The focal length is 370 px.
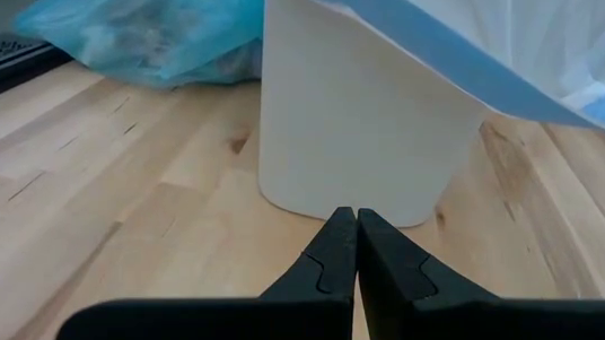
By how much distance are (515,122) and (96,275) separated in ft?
1.575

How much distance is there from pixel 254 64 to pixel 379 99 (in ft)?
0.789

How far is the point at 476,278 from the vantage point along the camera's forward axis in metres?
0.250

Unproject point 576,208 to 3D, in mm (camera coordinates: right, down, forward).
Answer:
(264, 37, 333)

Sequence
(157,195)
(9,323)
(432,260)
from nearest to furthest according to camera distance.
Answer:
(432,260), (9,323), (157,195)

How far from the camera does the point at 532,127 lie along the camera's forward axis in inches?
17.90

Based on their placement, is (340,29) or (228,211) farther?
(228,211)

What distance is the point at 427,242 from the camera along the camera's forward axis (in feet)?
0.885

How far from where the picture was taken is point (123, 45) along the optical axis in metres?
0.388

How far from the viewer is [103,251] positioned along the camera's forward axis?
0.225 m

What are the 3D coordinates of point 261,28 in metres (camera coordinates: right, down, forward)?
(-0.042, -0.146, 0.379)

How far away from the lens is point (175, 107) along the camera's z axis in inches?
13.94

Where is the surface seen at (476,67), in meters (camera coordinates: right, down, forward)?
(0.076, -0.045, 0.154)

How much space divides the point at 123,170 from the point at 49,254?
0.260 feet

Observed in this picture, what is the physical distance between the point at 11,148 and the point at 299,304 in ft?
1.060

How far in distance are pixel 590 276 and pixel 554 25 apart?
0.687 feet

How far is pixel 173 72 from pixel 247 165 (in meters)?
0.150

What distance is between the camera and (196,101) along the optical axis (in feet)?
1.212

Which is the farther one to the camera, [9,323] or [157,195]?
[157,195]

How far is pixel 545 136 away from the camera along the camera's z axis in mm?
441

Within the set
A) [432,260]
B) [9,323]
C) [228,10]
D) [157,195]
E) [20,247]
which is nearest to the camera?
[432,260]

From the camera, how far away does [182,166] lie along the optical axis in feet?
0.959

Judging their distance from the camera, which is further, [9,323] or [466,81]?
[9,323]
